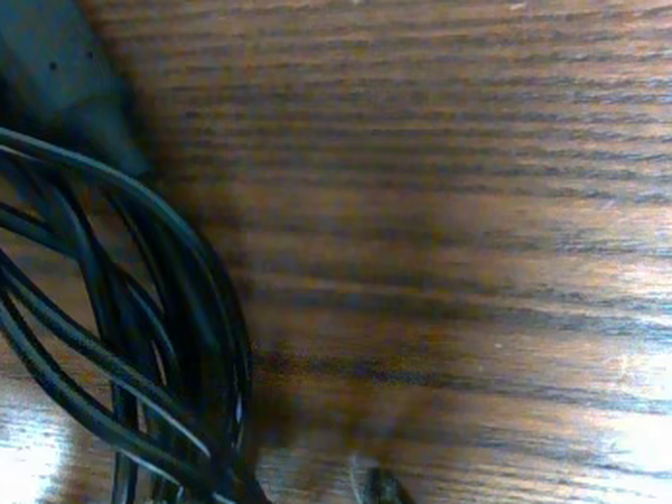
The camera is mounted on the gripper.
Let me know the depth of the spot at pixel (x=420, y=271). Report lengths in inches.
About 3.5 inches.
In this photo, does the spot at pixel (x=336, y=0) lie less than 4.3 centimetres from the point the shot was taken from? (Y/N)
N.
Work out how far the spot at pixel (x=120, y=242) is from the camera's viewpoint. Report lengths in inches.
About 3.9 inches.
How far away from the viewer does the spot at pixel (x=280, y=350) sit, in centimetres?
About 9.6 centimetres.
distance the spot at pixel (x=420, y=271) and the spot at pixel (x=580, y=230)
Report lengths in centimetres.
About 2.1 centimetres.
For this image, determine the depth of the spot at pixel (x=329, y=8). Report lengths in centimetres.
About 8.4 centimetres.
